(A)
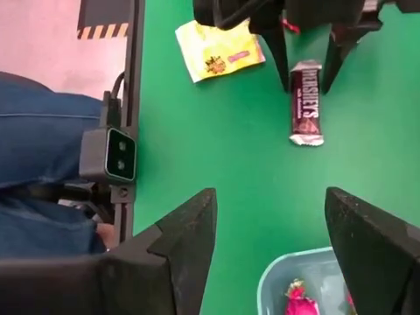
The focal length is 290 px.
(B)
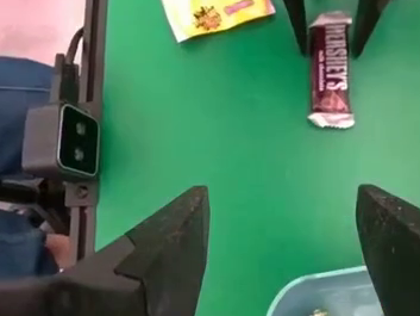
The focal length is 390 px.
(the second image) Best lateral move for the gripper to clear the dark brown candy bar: left.
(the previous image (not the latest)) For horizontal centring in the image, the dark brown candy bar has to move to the left.
